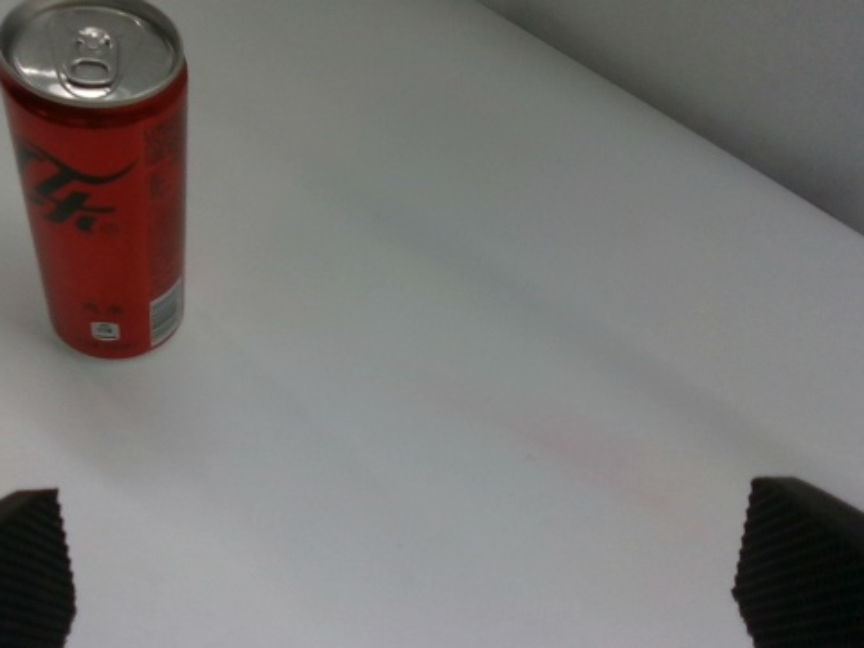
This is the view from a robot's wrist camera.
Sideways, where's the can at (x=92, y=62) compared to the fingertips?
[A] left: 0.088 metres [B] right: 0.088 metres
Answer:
A
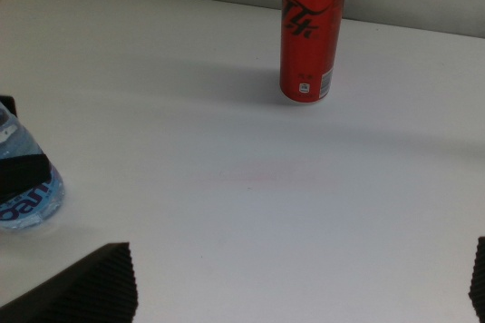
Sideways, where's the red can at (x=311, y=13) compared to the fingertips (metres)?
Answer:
Right: 0.012 metres.
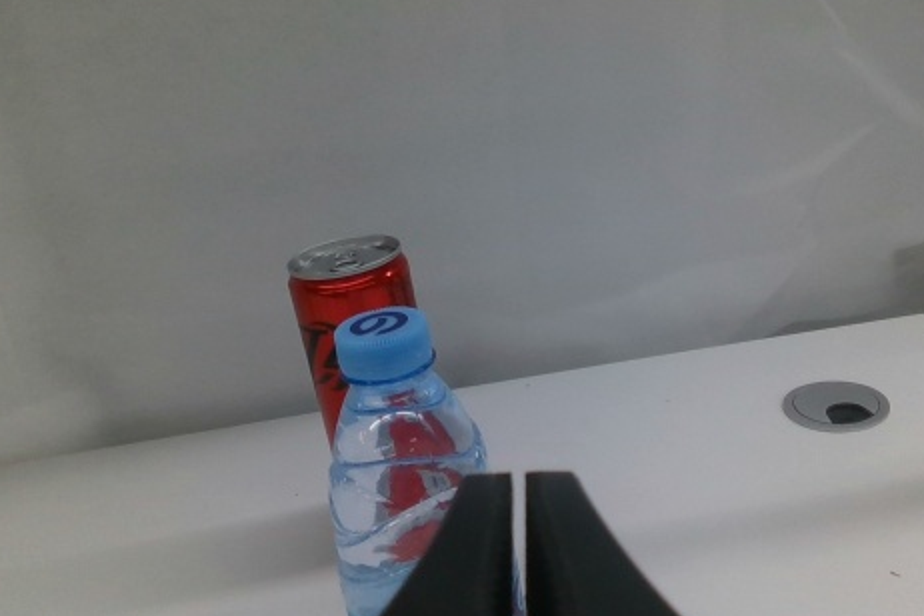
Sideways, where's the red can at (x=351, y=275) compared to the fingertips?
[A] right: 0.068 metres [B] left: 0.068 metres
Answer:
B
